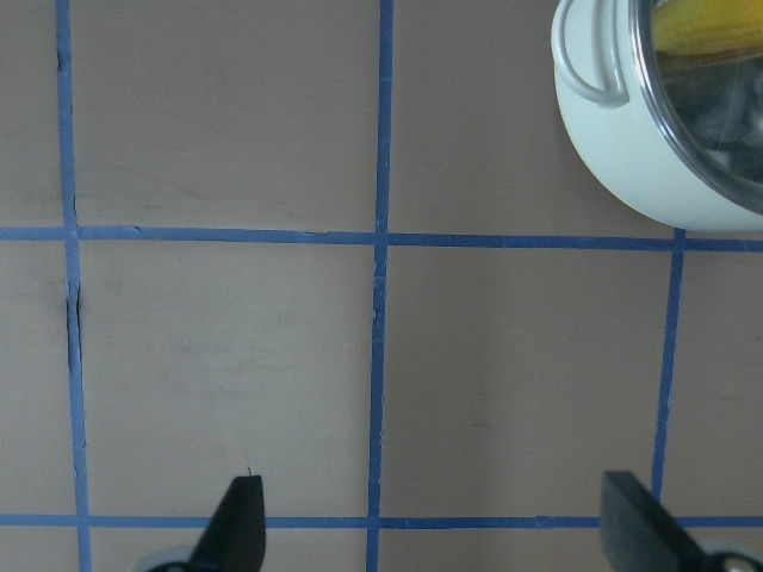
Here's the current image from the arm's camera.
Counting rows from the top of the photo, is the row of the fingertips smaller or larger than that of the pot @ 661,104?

larger

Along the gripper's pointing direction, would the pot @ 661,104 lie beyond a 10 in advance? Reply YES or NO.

NO

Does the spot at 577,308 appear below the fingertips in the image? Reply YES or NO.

NO

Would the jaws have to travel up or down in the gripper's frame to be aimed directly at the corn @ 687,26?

up

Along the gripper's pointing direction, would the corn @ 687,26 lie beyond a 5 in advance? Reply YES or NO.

YES

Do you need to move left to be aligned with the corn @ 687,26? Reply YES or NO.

NO

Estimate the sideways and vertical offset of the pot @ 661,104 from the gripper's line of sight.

5.4 in to the right / 5.6 in up

